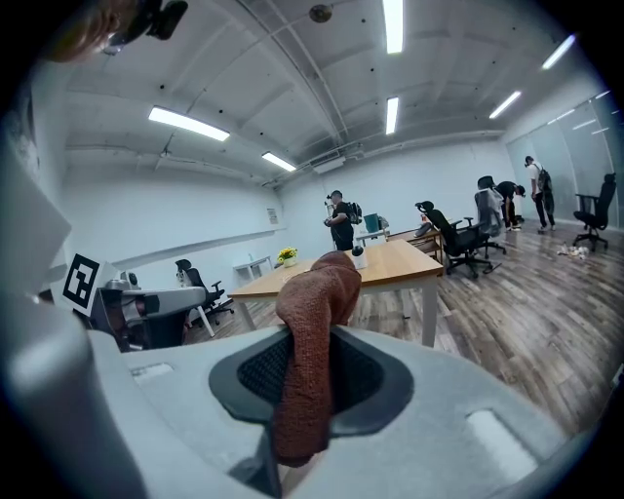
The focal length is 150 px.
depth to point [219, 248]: 3.0 metres.
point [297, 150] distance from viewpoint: 3.8 metres.
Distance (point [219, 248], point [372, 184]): 4.5 metres.
